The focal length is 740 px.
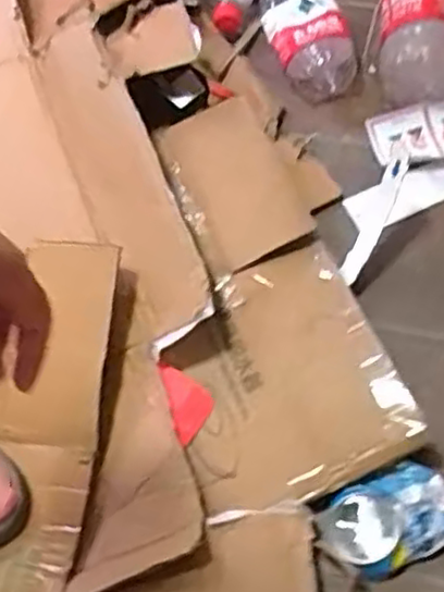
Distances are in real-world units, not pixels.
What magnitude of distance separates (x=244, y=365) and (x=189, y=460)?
9.1cm

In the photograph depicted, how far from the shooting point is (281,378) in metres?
0.624

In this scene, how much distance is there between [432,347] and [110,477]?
0.298m

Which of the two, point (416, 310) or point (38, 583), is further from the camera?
point (416, 310)

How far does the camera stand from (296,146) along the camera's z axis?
77.5cm

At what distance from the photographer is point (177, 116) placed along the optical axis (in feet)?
2.474

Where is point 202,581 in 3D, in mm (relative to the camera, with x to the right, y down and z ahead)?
(-13, 210, 555)

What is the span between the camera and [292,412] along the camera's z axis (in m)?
0.614

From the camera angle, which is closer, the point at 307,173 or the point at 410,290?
the point at 410,290

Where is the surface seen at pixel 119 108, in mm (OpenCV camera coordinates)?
(-94, -173, 678)

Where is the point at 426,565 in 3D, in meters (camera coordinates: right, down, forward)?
(0.158, 0.207, 0.567)

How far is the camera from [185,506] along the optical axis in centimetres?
58.9

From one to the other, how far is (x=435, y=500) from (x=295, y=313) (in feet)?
0.628

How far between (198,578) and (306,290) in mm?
252

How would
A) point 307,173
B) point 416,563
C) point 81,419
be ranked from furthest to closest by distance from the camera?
point 307,173 → point 81,419 → point 416,563

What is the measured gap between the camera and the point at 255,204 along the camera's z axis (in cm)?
78.0

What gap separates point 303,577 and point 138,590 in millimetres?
122

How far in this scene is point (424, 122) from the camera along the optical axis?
29.61 inches

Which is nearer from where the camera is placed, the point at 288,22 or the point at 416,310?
the point at 416,310

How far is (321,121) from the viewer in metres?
0.789

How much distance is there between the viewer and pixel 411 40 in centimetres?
71.4

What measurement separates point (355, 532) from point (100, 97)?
1.447 feet

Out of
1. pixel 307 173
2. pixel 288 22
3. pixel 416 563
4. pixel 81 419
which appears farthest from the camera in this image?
pixel 288 22
